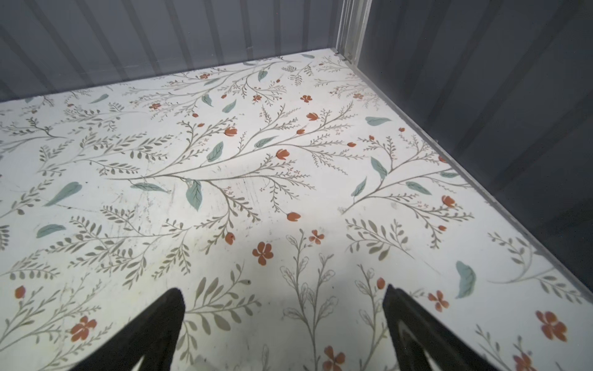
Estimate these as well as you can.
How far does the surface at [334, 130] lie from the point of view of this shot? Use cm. about 25.5 cm
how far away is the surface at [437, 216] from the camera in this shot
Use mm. about 185 mm
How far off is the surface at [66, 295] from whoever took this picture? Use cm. about 15.0 cm
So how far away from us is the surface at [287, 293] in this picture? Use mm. about 150 mm
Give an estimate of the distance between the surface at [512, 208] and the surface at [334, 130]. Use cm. about 20.6 cm
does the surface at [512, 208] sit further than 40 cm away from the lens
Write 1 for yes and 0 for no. 0
